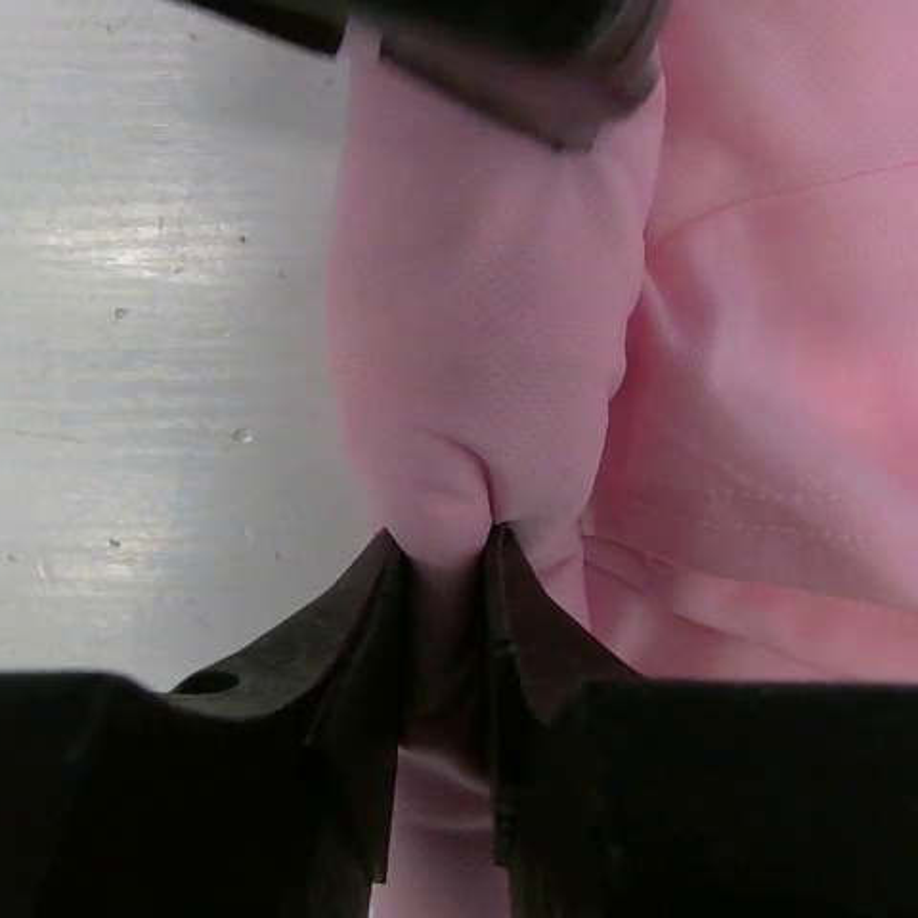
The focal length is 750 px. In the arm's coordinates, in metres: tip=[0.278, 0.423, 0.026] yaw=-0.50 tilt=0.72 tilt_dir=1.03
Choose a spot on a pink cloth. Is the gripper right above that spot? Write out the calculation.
Pink cloth: pixel (444, 546)
Spot straight below the gripper: (447, 548)
Gap right in the image ≈ 0.000 m
Gap up in the image ≈ 0.006 m
Image right, in the arm's axes = (cos(yaw), sin(yaw)) = (cos(-0.50), sin(-0.50)) = (0.878, -0.479)
Image up, in the arm's axes = (-sin(yaw), cos(yaw)) = (0.479, 0.878)
Move = gap right × image right + gap up × image up = 0.000 × (0.878, -0.479) + 0.006 × (0.479, 0.878) = (0.003, 0.005) m
Goal = tip + move = (0.278, 0.423) + (0.003, 0.005) = (0.281, 0.428) m
Distance to move = √(0.003² + 0.005²) = 0.006 m
Lined up (within 0.02 m)? 0.006 < 0.02, so yes
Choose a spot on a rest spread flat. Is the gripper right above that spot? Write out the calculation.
Rest spread flat: pixel (842, 345)
Spot straight below the gripper: (447, 548)
Gap right in the image ≈ 0.079 m
Gap up in the image ≈ 0.040 m
Image right, in the arm's axes = (cos(yaw), sin(yaw)) = (cos(-0.50), sin(-0.50)) = (0.878, -0.479)
Image up, in the arm's axes = (-sin(yaw), cos(yaw)) = (0.479, 0.878)
Move = gap right × image right + gap up × image up = 0.079 × (0.878, -0.479) + 0.040 × (0.479, 0.878) = (0.089, -0.003) m
Goal = tip + move = (0.278, 0.423) + (0.089, -0.003) = (0.367, 0.420) m
Distance to move = √(0.089² + (-0.003)²) = 0.089 m
Lined up (within 0.02 m)? 0.089 ≥ 0.02, so no
